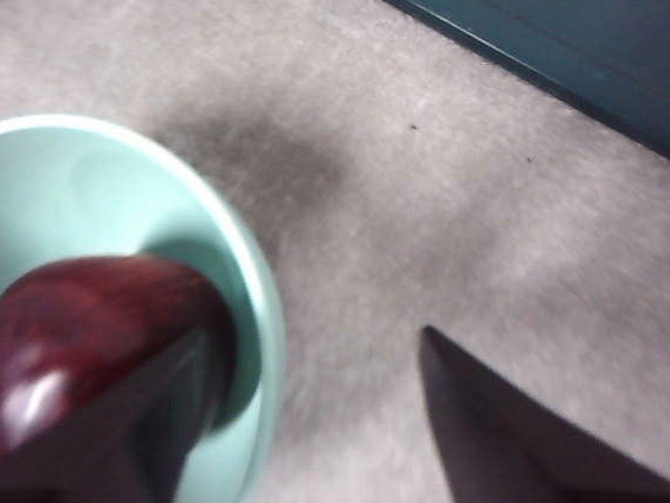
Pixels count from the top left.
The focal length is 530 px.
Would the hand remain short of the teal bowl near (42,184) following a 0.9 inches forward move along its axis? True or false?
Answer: True.
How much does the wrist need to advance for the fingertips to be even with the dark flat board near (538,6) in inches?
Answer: Roughly 2.3 inches.
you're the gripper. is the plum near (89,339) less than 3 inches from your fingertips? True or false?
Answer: True.
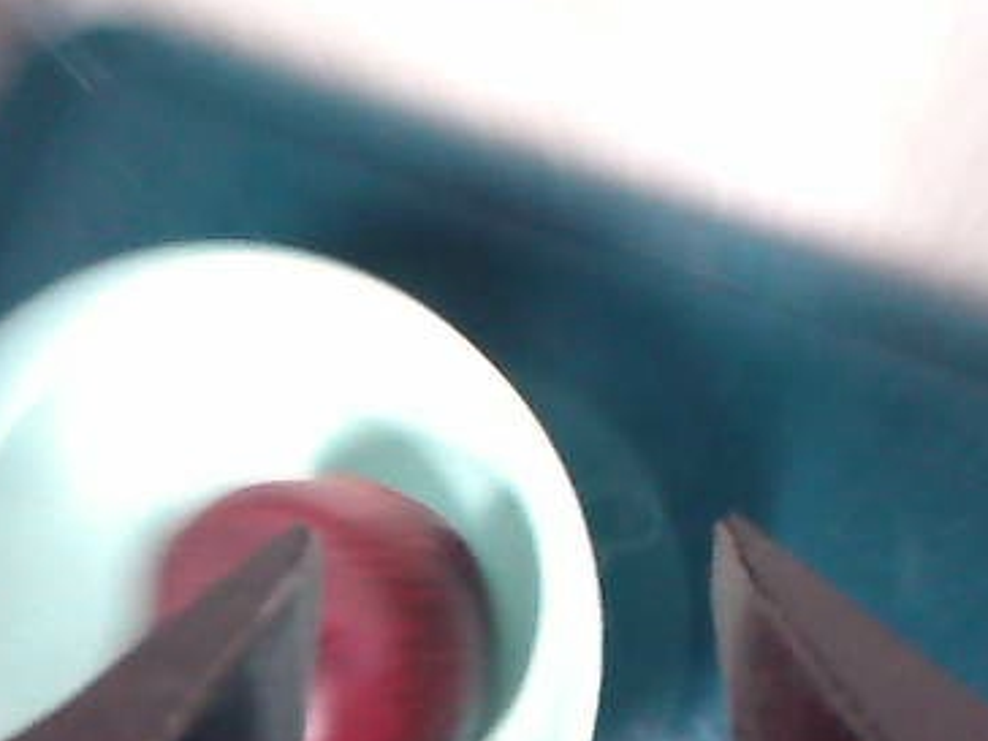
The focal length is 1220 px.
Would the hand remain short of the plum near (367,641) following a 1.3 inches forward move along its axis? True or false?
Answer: True.
